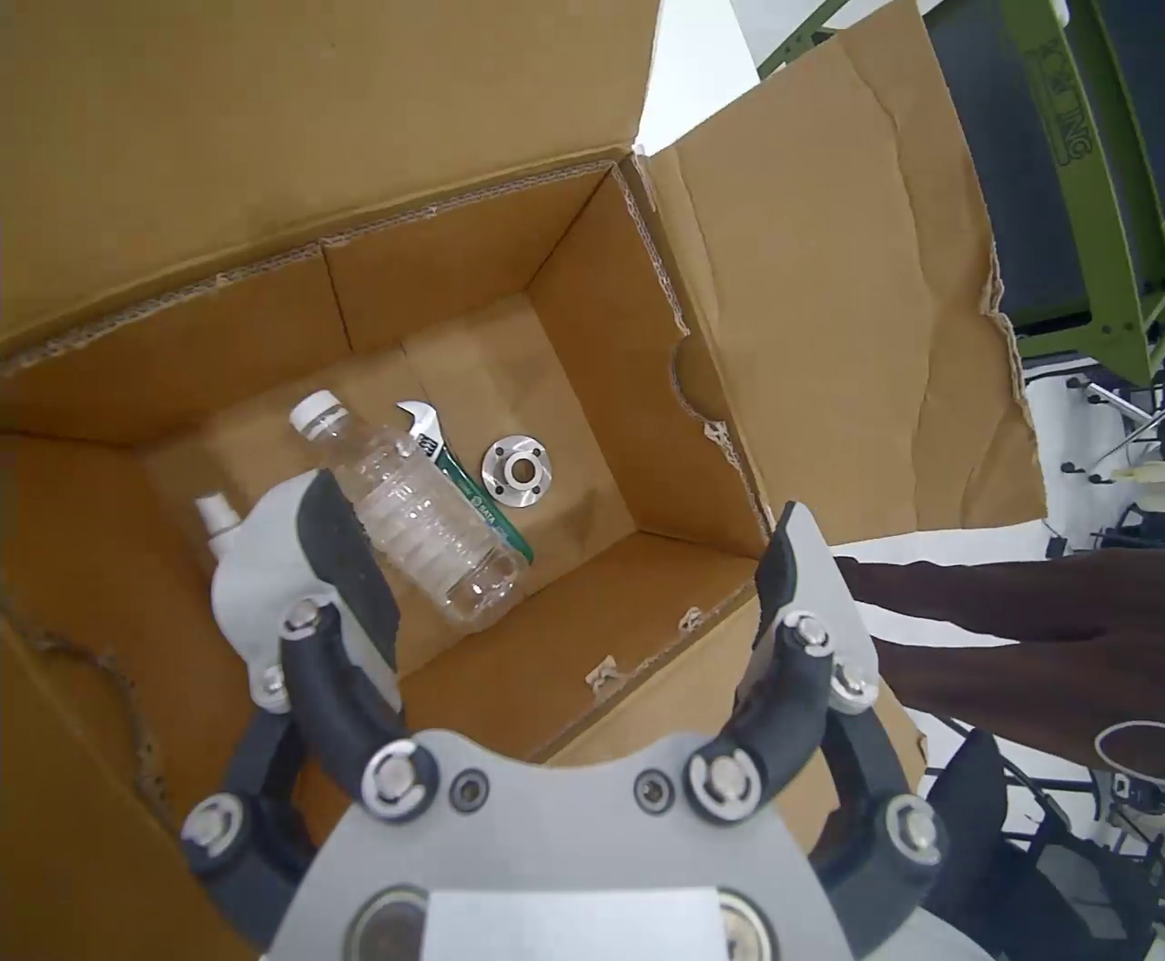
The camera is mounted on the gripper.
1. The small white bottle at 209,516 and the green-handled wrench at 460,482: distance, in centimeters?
Roughly 15 cm.
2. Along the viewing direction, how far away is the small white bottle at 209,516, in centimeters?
Roughly 24 cm.
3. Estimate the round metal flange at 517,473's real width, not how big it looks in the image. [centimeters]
Roughly 5 cm.
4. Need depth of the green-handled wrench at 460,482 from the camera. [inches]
Roughly 12 in.
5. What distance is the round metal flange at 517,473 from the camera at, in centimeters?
Roughly 33 cm.
